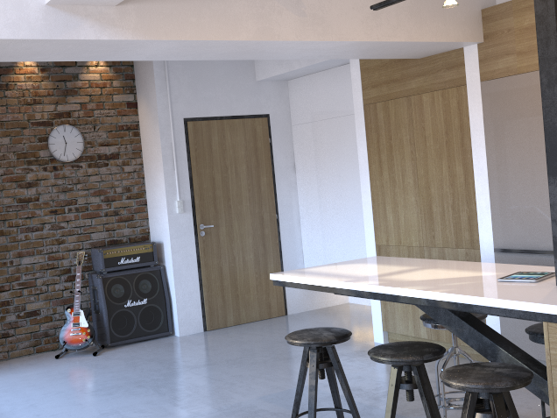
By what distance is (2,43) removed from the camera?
12.1 ft

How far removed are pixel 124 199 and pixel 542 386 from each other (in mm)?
5087

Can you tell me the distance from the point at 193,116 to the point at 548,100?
4773 mm

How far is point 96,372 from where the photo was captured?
20.7 feet

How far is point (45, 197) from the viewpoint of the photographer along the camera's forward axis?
729cm

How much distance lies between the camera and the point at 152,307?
24.6ft

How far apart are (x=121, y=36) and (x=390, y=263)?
202cm

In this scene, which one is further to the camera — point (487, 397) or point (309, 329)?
point (309, 329)

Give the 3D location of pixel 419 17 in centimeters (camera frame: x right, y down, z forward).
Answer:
(90, -123, 506)

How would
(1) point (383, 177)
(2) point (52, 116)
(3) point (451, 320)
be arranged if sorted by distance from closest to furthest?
(3) point (451, 320)
(1) point (383, 177)
(2) point (52, 116)

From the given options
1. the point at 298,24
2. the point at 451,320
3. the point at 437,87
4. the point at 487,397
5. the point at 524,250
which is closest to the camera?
the point at 487,397

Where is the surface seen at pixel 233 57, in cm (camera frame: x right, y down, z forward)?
(-29, -96, 490)

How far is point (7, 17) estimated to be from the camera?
3.61 meters

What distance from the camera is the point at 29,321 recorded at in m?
7.19

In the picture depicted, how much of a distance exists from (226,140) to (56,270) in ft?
6.95

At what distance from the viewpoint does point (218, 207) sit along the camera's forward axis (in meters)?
7.79

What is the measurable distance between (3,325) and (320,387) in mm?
3297

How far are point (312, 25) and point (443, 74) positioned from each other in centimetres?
150

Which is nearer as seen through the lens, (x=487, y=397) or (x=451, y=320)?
(x=487, y=397)

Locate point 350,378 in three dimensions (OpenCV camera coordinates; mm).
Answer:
(510, 1202, 5583)

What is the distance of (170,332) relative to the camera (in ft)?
24.9

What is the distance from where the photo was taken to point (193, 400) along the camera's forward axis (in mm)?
5296

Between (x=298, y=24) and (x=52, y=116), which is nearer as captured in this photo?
(x=298, y=24)
